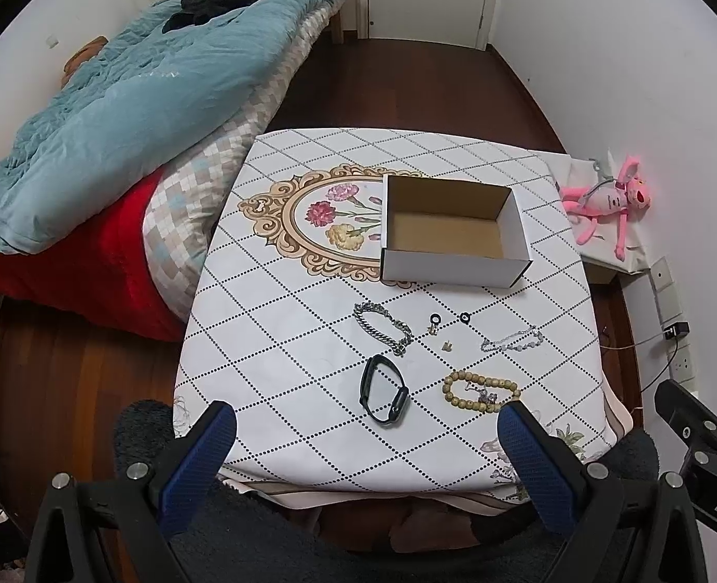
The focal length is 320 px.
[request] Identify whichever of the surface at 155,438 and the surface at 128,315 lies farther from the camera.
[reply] The surface at 128,315
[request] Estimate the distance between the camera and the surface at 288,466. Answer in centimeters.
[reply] 30.5 centimeters
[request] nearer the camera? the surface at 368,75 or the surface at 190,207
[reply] The surface at 190,207
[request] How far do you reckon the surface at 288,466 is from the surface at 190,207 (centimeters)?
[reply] 42.1 centimeters
